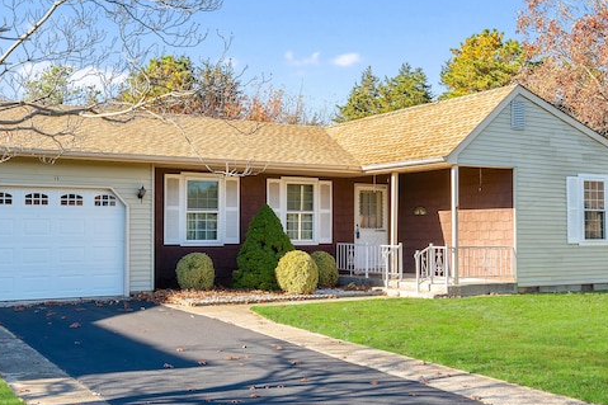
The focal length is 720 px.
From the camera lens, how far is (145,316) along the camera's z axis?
12091 millimetres

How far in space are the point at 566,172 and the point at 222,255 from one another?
8.32 m

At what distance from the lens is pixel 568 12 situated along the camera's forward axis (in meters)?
26.1

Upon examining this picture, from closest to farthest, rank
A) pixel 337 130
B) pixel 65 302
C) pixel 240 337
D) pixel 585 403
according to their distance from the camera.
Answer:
pixel 585 403 → pixel 240 337 → pixel 65 302 → pixel 337 130

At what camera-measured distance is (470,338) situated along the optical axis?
1017 cm

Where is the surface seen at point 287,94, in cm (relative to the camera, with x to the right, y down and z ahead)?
(-90, -588, 3887)

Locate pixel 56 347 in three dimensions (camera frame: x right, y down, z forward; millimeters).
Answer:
(-3198, 1868, 9239)

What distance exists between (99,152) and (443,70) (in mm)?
34833

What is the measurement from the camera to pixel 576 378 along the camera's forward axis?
7660 mm

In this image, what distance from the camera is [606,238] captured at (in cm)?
1770

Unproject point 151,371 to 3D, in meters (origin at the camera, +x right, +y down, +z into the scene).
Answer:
(-1.67, 1.85, 7.86)

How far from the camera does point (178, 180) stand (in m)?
15.9

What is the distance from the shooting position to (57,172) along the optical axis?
14156mm

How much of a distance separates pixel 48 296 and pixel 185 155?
13.0 feet

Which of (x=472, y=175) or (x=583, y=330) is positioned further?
(x=472, y=175)

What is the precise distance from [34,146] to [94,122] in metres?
3.00

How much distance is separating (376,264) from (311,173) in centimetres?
277

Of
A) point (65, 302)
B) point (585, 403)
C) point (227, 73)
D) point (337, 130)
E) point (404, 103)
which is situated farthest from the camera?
point (404, 103)

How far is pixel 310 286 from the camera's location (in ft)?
49.2

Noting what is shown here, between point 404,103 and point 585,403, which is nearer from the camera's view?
point 585,403

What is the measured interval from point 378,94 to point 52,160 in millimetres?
35227

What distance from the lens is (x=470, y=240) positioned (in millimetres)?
17540
